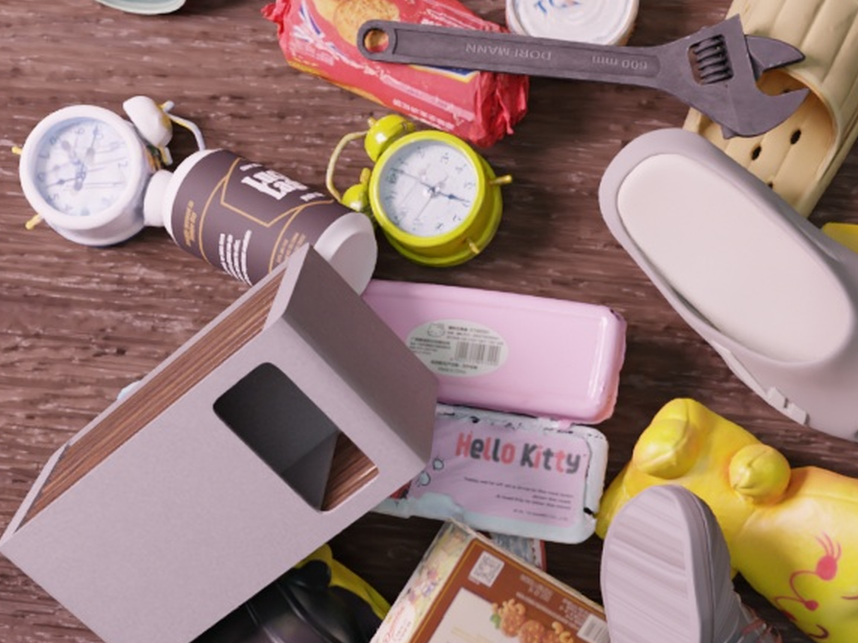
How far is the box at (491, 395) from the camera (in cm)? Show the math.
Endpoints: (381, 319), (623, 320)
True size ≈ 15.3 cm
Apparent size = sqrt((623 - 381)^2 + (320 - 319)^2) = 242 px
Focal length ≈ 1380 px
Distance = focal length * true size / apparent size = 1380 * 15.3 / 242 = 87.2 cm
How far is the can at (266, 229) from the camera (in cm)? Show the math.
Endpoints: (156, 174), (370, 279)
True size ≈ 15.1 cm
Apparent size = sqrt((370 - 156)^2 + (279 - 174)^2) = 238 px
Distance = focal length * true size / apparent size = 1380 * 15.1 / 238 = 87.6 cm
